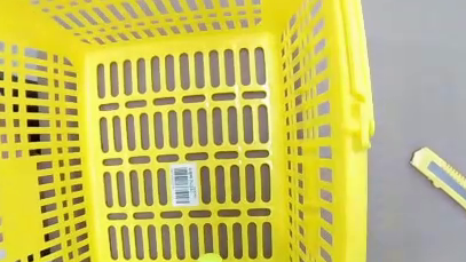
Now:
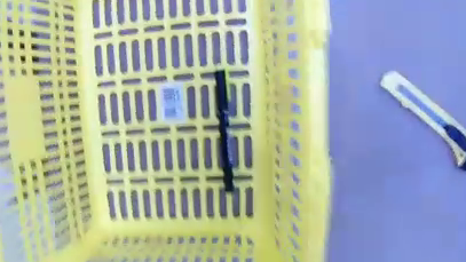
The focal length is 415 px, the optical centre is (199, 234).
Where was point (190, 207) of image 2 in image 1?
out of view
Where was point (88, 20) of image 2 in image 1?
[92, 88]
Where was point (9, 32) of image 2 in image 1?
[1, 108]
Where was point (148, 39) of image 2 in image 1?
[158, 112]
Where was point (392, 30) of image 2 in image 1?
[423, 100]
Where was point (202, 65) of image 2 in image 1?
[216, 144]
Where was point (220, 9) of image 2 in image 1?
[237, 80]
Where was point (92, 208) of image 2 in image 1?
out of view
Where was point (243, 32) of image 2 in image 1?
[262, 107]
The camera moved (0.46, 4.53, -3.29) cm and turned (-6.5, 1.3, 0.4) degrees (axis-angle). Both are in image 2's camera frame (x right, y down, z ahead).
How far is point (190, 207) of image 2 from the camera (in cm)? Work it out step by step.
Match in image 1: out of view, so can't triangulate
Depth ≈ 44.2 cm
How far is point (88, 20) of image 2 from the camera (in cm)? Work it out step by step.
Match in image 1: (92, 88)
Lens distortion: too large to triangulate
Depth ≈ 38.8 cm
